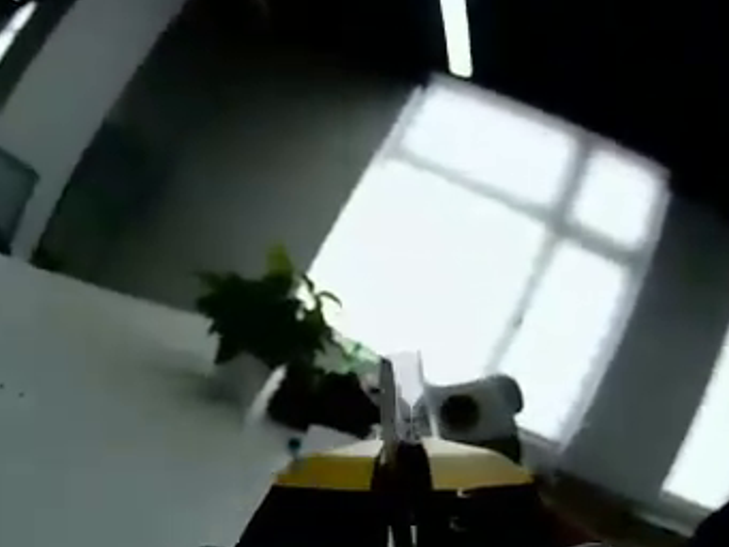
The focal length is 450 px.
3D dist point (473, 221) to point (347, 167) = 0.80 m.
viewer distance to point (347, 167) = 2.62 m.
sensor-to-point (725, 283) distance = 2.06 m.
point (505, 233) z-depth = 2.43 m.
